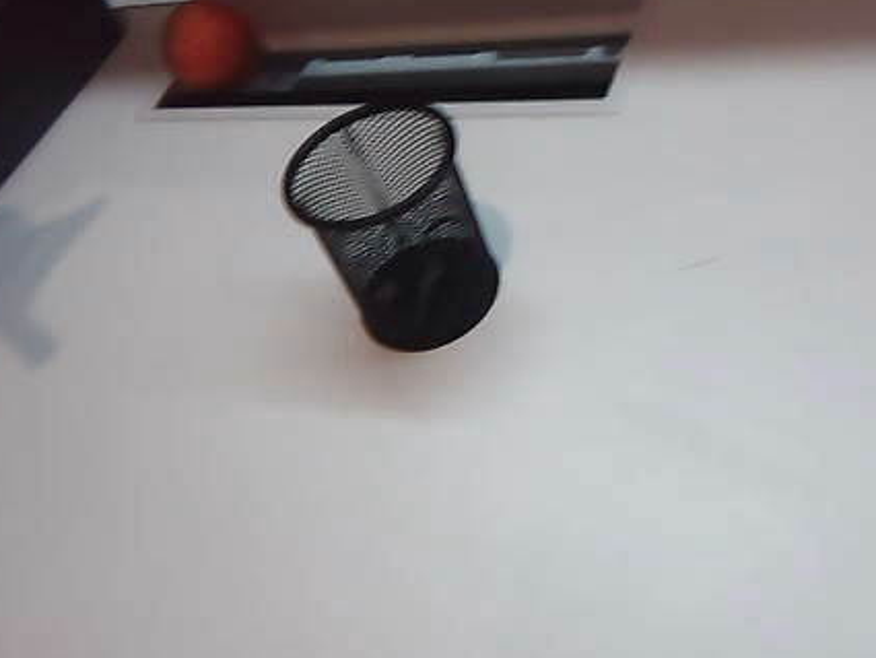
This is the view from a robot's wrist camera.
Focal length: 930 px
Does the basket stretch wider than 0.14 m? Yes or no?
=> No.
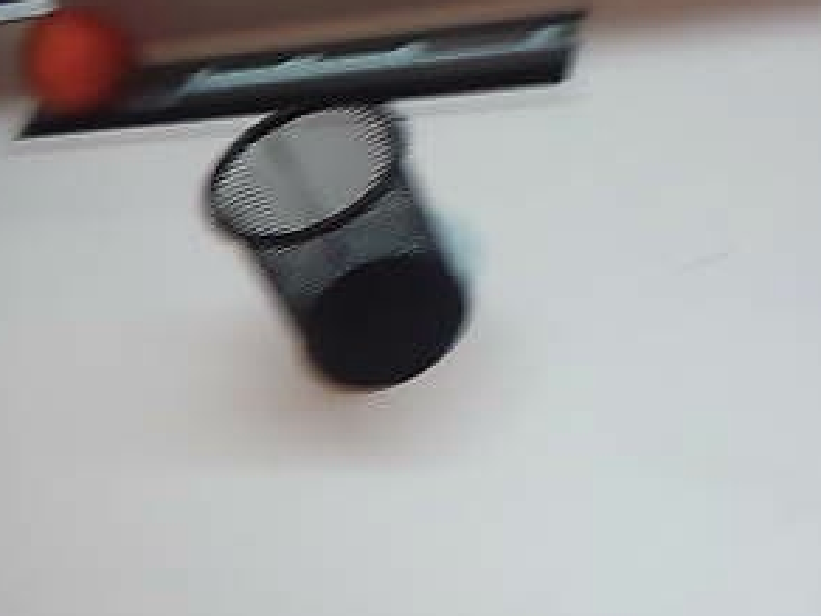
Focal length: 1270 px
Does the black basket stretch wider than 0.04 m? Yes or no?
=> Yes.
